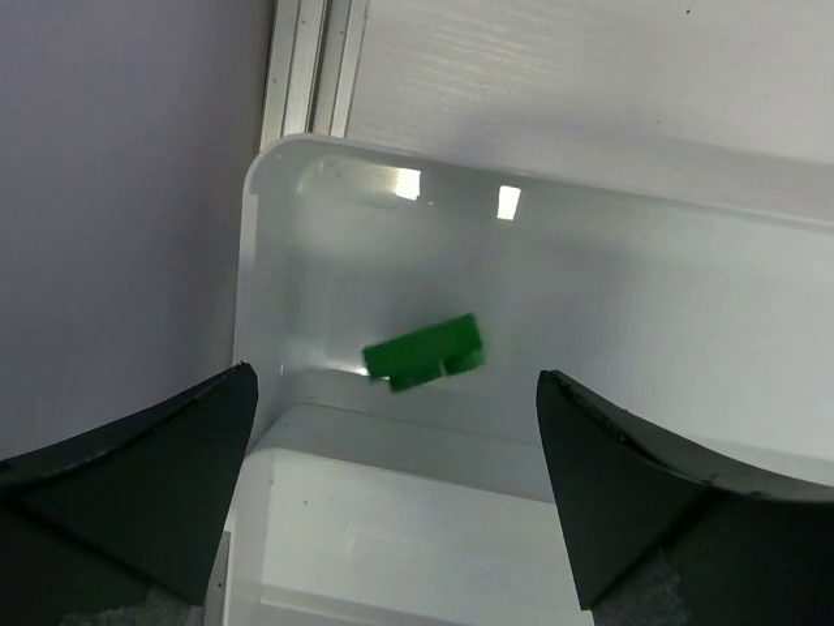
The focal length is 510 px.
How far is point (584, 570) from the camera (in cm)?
11.0
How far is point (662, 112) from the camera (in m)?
0.170
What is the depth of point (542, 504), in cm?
20.7
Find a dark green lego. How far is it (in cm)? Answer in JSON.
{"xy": [447, 348], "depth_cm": 18.5}
